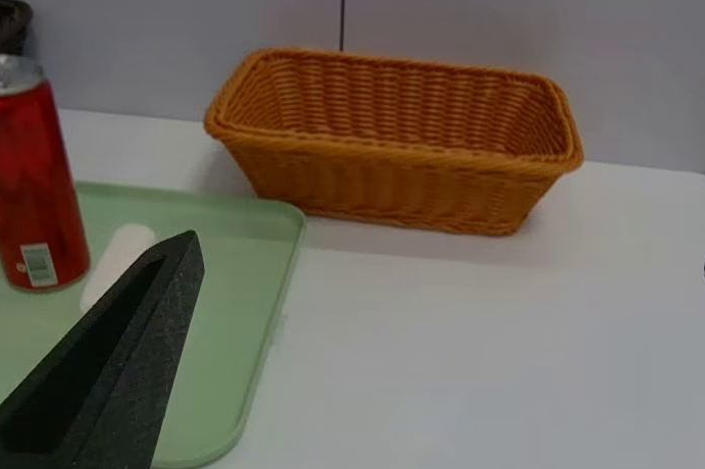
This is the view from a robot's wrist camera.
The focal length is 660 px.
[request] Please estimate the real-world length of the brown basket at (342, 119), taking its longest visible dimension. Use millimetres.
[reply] 280 millimeters.
